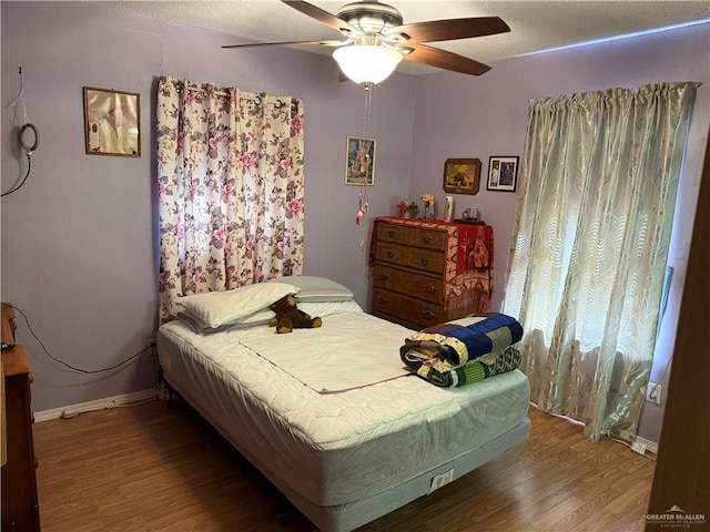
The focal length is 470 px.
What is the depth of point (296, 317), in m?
3.129
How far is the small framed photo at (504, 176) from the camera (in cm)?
367.0
